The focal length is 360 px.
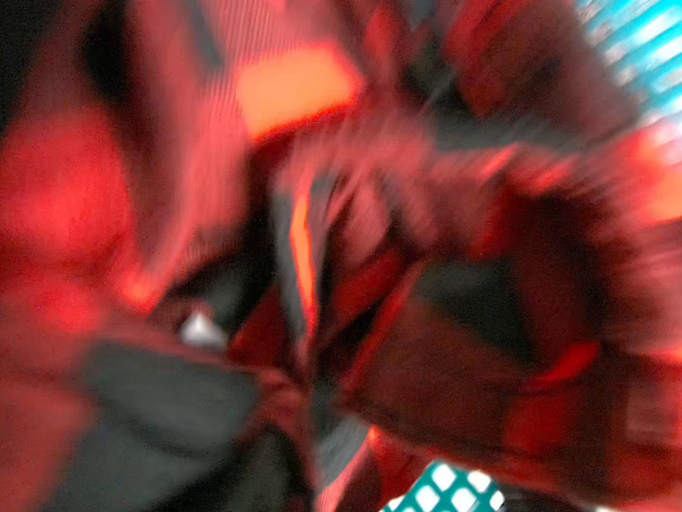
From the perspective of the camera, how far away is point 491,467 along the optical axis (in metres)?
0.08

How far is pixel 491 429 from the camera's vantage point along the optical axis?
0.08 m

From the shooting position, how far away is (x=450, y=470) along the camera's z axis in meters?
0.16

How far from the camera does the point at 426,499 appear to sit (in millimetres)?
157

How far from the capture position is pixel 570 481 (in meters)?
0.07
